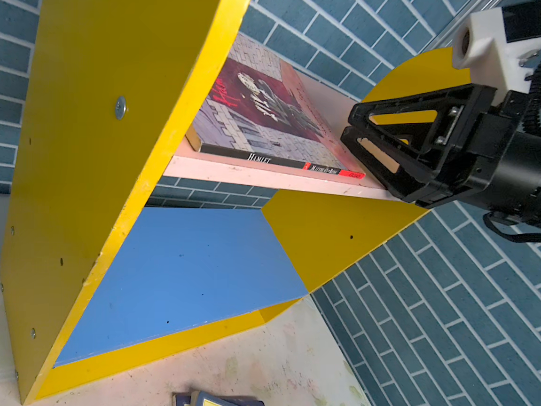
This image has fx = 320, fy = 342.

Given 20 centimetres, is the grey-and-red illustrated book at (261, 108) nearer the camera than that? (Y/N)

N

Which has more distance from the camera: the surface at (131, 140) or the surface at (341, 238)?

the surface at (341, 238)

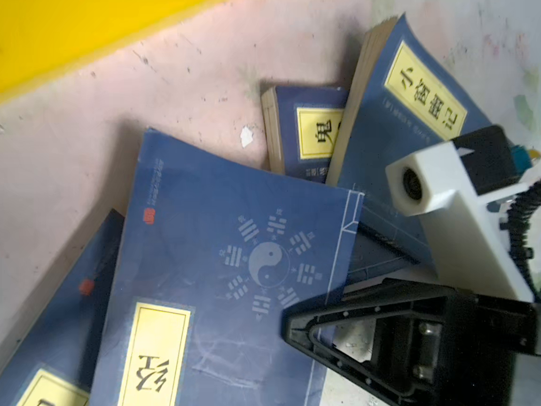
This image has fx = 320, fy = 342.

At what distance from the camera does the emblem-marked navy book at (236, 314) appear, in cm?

16 centimetres

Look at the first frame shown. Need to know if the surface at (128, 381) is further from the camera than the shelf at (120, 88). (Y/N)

Y

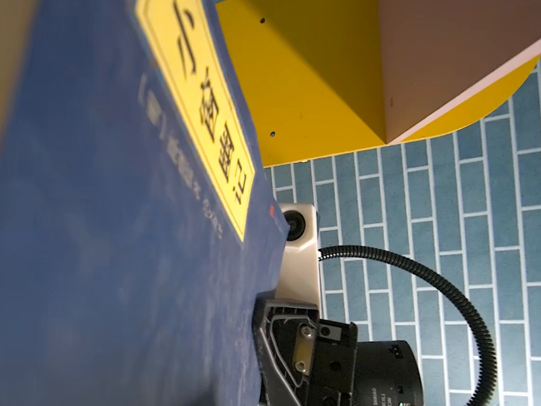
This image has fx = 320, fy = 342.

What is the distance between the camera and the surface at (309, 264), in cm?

23 centimetres

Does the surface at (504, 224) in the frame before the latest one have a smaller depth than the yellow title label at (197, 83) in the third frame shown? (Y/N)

N

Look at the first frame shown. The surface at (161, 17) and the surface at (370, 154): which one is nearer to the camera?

the surface at (161, 17)

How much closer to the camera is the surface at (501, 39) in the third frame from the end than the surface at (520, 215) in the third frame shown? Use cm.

41 centimetres

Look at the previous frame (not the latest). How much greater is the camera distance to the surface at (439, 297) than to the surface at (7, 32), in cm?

5 centimetres

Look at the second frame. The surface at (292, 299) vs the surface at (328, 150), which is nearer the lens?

the surface at (292, 299)

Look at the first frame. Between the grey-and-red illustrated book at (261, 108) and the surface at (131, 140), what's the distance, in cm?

11 centimetres

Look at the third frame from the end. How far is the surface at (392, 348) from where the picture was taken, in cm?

86 centimetres

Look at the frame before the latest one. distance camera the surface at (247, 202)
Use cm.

17 centimetres

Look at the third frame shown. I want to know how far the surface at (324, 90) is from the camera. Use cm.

43 centimetres

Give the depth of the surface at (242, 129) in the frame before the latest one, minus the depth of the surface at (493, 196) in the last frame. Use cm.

-49 centimetres

